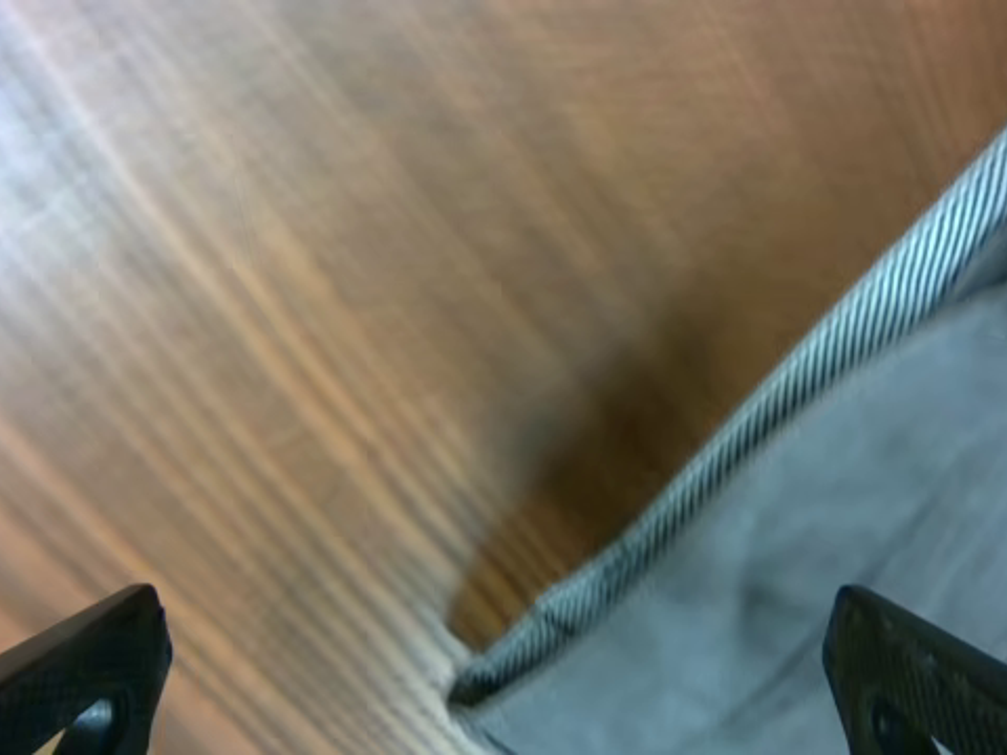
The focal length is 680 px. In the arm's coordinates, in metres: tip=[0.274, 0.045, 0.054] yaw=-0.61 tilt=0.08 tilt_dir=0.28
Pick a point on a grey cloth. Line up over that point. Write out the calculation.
Grey cloth: pixel (955, 483)
Spot straight below the gripper: (484, 406)
Offset right in the image ≈ 0.123 m
Offset up in the image ≈ -0.024 m
Image right, in the arm's axes = (cos(yaw), sin(yaw)) = (cos(-0.61), sin(-0.61)) = (0.820, -0.573)
Image up, in the arm's axes = (-sin(yaw), cos(yaw)) = (0.573, 0.820)
Move = offset right × image right + offset up × image up = 0.123 × (0.820, -0.573) + (-0.024) × (0.573, 0.820) = (0.087, -0.090) m
Goal = tip + move = (0.274, 0.045) + (0.087, -0.090) = (0.361, -0.045) m
Length of the move = √(0.087² + (-0.090)²) = 0.125 m
Already lined up (within 0.02 m)? 0.125 ≥ 0.02, so no
